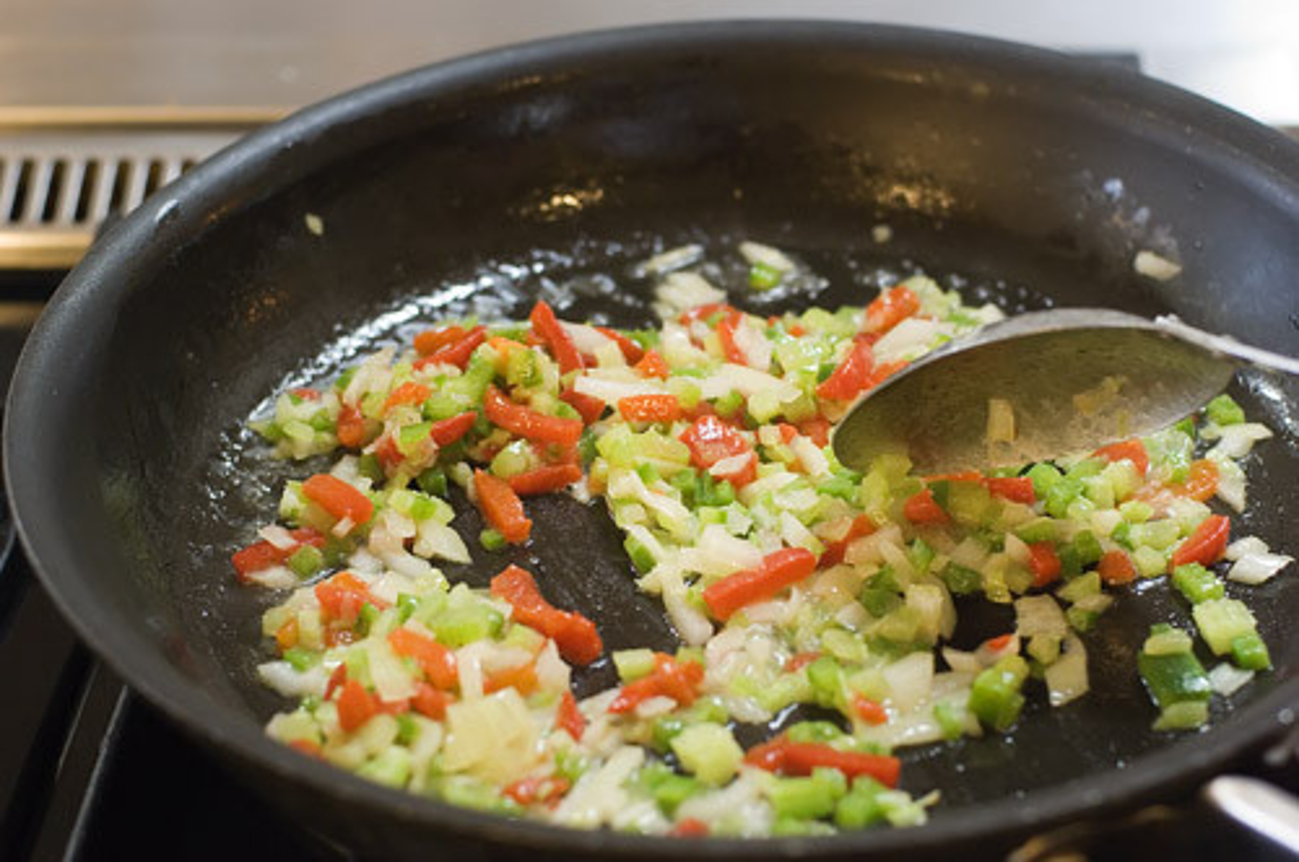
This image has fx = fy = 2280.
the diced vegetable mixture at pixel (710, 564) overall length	21.1 cm
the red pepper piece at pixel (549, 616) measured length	2.5 cm
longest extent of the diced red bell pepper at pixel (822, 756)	2.8 cm
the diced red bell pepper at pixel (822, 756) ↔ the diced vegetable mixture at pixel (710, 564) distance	5.8 cm
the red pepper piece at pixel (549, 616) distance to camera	44.3 cm
